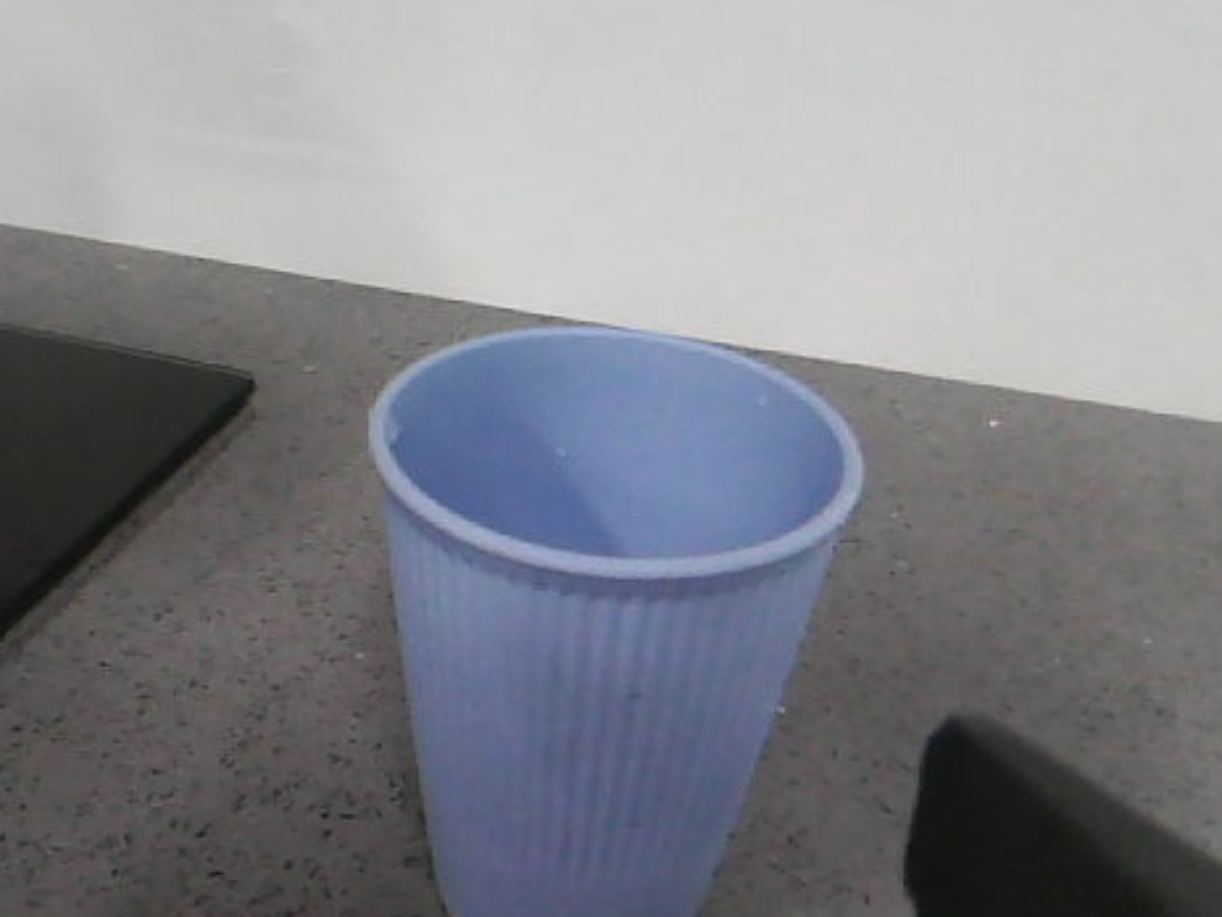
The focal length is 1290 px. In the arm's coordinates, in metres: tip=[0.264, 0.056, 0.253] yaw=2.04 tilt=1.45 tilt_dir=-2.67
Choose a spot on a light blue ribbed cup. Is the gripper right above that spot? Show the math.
Light blue ribbed cup: at (614, 652)
Going straight down, the gripper lands: below the image
Gap right in the image ≈ 0.023 m
Gap up in the image ≈ 0.067 m
Image right, in the arm's axes = (cos(yaw), sin(yaw)) = (cos(2.04), sin(2.04)) = (-0.452, 0.892)
Image up, in the arm's axes = (-sin(yaw), cos(yaw)) = (-0.892, -0.452)
Move = gap right × image right + gap up × image up = 0.023 × (-0.452, 0.892) + 0.067 × (-0.892, -0.452) = (-0.070, -0.010) m
Goal = tip + move = (0.264, 0.056) + (-0.070, -0.010) = (0.194, 0.046) m
Distance to move = √((-0.070)² + (-0.010)²) = 0.071 m
Lined up (within 0.02 m)? 0.071 ≥ 0.02, so no
